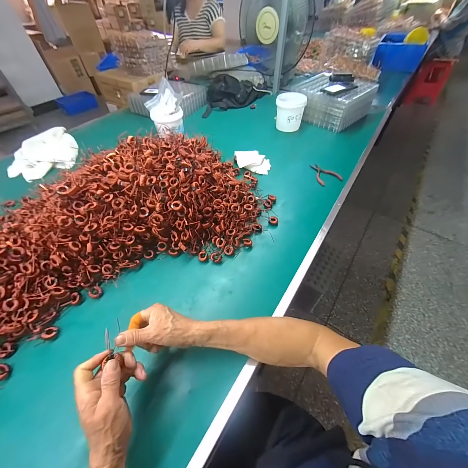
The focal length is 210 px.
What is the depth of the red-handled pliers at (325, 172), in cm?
73.2
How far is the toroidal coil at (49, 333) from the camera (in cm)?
42.8
